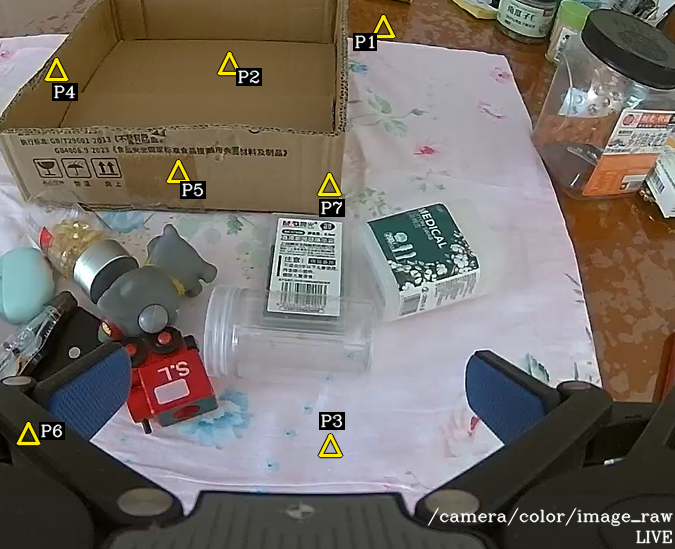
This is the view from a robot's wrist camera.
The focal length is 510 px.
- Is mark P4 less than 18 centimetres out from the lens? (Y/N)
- N
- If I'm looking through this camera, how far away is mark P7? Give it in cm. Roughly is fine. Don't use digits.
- Thirty-five centimetres
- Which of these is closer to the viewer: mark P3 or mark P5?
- Mark P3
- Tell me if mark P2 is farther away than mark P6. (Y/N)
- Y
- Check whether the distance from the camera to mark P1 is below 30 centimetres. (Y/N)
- N
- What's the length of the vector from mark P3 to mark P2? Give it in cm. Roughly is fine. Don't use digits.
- Thirty-seven centimetres
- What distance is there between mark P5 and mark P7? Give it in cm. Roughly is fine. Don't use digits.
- Ten centimetres
